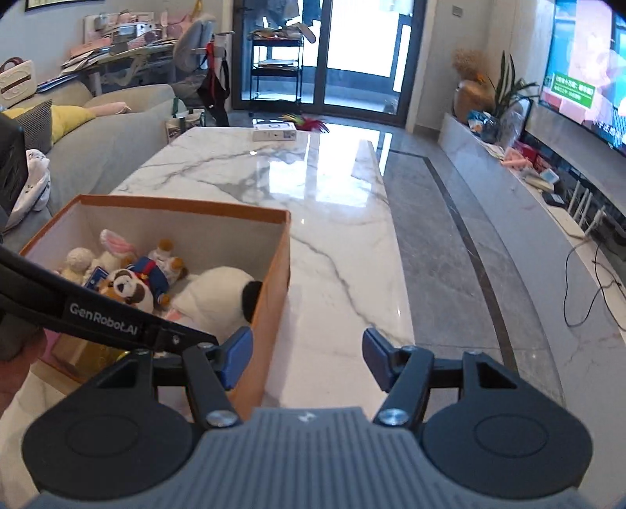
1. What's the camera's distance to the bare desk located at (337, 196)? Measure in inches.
Approx. 22.0 inches
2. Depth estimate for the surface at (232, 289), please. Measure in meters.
Approx. 0.259 meters
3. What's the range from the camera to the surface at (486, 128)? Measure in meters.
Approx. 1.476 meters
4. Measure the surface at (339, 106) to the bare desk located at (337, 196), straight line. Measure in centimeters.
Approx. 238.8 centimeters
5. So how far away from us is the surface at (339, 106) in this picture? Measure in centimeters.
Approx. 250.5 centimeters
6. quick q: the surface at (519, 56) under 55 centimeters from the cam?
No
